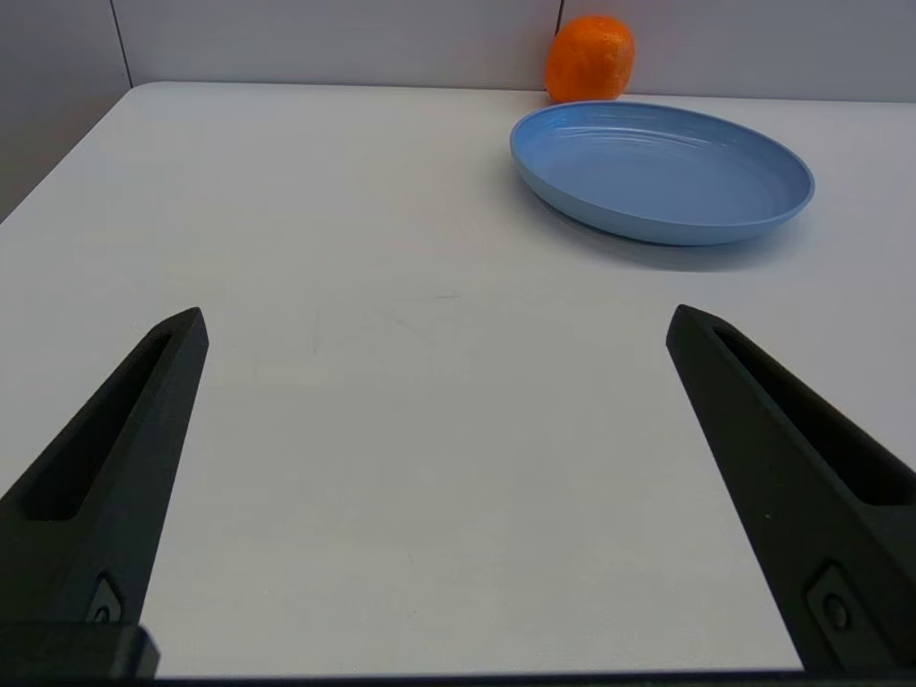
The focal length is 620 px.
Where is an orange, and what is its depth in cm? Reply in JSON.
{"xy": [592, 55], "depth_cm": 50.6}
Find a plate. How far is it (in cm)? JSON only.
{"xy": [663, 175], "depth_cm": 44.7}
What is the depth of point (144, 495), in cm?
8.5
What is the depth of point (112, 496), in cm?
7.5
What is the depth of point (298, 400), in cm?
27.4
